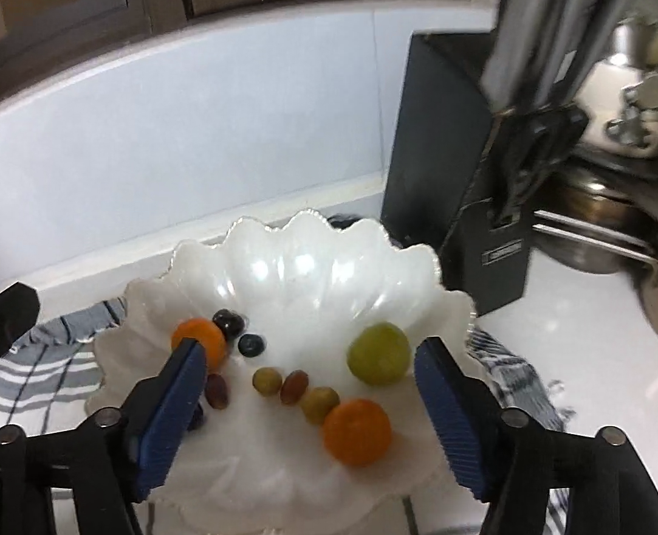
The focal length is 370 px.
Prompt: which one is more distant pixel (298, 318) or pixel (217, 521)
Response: pixel (298, 318)

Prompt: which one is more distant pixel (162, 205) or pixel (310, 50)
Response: pixel (162, 205)

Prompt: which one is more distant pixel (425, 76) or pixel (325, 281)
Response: pixel (325, 281)

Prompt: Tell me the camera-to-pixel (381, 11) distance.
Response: 0.306 m

